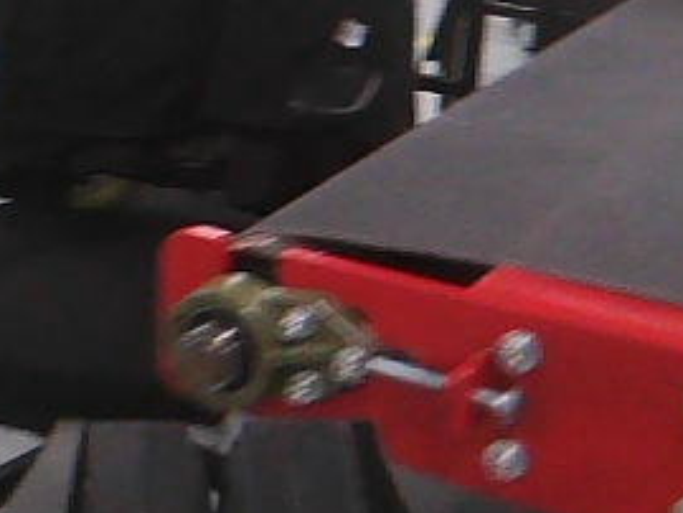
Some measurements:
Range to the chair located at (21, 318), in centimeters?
Around 137.1 cm
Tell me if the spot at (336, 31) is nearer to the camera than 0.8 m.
No
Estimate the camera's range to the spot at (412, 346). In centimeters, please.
Around 57.6 cm
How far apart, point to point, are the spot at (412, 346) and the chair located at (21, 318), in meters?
Around 0.883 m
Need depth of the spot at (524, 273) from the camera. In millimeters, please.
Around 614 mm
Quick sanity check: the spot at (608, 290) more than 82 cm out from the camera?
No
